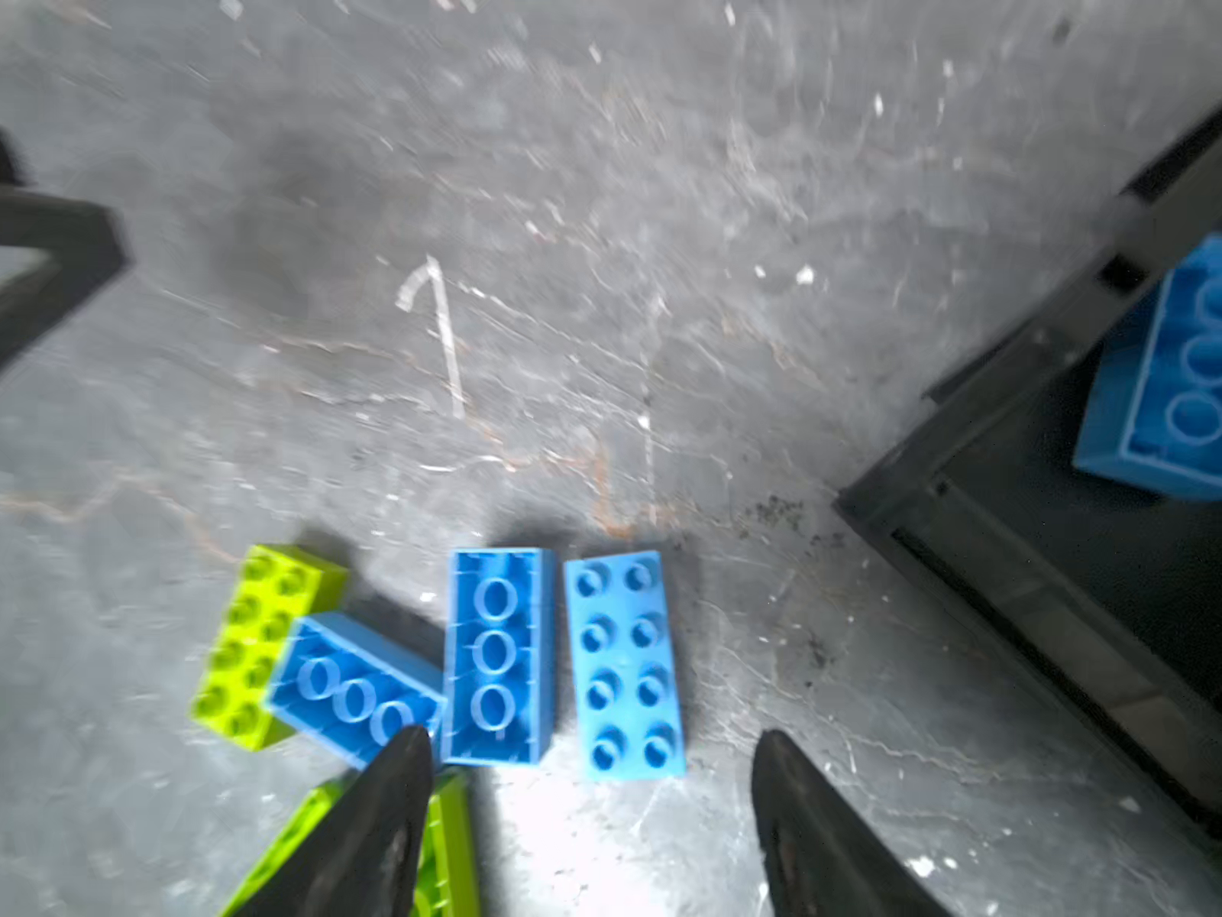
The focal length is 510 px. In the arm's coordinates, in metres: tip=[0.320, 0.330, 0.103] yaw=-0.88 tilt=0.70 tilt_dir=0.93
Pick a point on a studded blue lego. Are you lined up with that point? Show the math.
Studded blue lego: at (625, 663)
Where the gripper would land, going straight down: (632, 677)
Offset right in the picture ≈ -0.002 m
Offset up in the picture ≈ 0.004 m
Picture right, in the arm's axes = (cos(yaw), sin(yaw)) = (cos(-0.88), sin(-0.88)) = (0.637, -0.771)
Picture up, in the arm's axes = (-sin(yaw), cos(yaw)) = (0.771, 0.637)
Move = offset right × picture right + offset up × picture up = -0.002 × (0.637, -0.771) + 0.004 × (0.771, 0.637) = (0.002, 0.004) m
Target = tip + move = (0.320, 0.330) + (0.002, 0.004) = (0.322, 0.334) m
Length of the move = √(0.002² + 0.004²) = 0.004 m
Lined up (within 0.02 m)? 0.004 < 0.02, so yes
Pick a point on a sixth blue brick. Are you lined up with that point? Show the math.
Sixth blue brick: at (1200, 365)
Where the gripper would land, going straight down: (632, 677)
Offset right in the picture ≈ 0.160 m
Offset up in the picture ≈ 0.082 m
Picture right, in the arm's axes = (cos(yaw), sin(yaw)) = (cos(-0.88), sin(-0.88)) = (0.637, -0.771)
Picture up, in the arm's axes = (-sin(yaw), cos(yaw)) = (0.771, 0.637)
Move = offset right × picture right + offset up × picture up = 0.160 × (0.637, -0.771) + 0.082 × (0.771, 0.637) = (0.165, -0.071) m
Target = tip + move = (0.320, 0.330) + (0.165, -0.071) = (0.485, 0.259) m
Length of the move = √(0.165² + (-0.071)²) = 0.180 m
Lined up (within 0.02 m)? 0.180 ≥ 0.02, so no
